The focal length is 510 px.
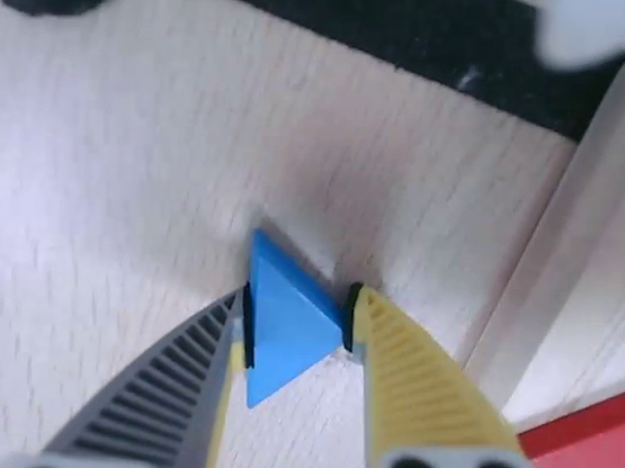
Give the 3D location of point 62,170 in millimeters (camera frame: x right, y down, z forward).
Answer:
(-49, -12, 98)

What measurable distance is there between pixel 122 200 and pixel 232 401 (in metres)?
0.06

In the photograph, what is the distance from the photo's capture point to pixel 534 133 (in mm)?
105

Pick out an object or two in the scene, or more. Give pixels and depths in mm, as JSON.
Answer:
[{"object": "small light-blue triangle", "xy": [279, 335], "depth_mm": 116}]

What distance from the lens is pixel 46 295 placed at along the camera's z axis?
0.11 metres

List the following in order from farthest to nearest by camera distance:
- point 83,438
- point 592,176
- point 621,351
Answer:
point 621,351
point 592,176
point 83,438

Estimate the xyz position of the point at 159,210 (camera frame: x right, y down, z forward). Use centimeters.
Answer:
(-3.2, -0.5, 10.4)

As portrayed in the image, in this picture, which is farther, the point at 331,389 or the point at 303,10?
the point at 331,389

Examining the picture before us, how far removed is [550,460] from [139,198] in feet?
0.40

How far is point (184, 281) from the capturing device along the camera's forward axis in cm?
11.3

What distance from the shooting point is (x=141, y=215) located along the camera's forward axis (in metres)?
0.10

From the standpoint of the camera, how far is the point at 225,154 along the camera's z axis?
0.10 meters

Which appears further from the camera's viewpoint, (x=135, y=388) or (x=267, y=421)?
(x=267, y=421)

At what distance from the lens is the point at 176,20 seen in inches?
3.45

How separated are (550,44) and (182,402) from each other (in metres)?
0.09

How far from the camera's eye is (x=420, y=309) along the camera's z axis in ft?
0.41

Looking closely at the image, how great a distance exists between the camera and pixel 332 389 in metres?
0.13

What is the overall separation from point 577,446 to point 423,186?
0.275 feet
